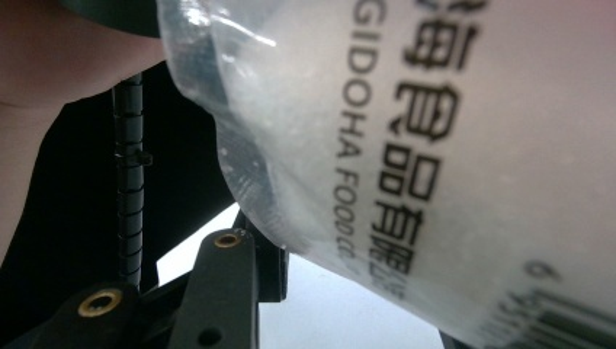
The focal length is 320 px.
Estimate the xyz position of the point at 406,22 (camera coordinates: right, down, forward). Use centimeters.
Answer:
(1.5, -2.3, 4.9)

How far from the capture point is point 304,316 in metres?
0.266

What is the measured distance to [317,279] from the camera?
28.6 cm

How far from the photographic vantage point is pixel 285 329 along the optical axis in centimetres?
26.5

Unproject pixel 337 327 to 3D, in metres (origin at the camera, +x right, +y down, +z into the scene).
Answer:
(0.024, 0.120, 0.247)

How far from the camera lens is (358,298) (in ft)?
0.842

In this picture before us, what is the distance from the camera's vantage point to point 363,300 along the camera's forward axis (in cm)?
25.3

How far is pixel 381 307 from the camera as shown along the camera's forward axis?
24.2 cm

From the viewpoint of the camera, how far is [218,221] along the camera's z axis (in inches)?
16.33

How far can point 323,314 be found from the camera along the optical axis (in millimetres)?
260

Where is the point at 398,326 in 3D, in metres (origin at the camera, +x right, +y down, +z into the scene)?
(0.066, 0.110, 0.227)

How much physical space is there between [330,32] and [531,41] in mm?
30

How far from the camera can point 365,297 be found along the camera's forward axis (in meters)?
0.254
